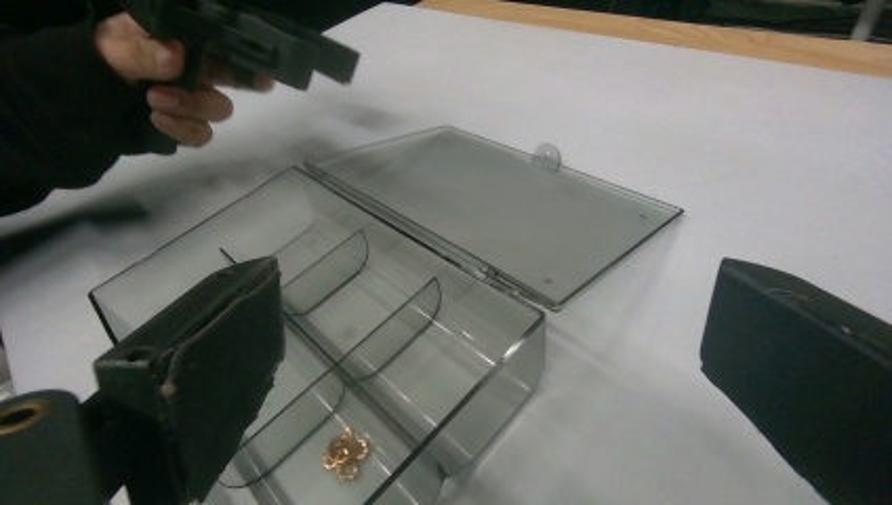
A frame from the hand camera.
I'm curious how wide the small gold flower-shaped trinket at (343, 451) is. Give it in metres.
0.015 m.
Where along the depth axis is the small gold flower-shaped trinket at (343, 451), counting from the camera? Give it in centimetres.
18.6 cm.
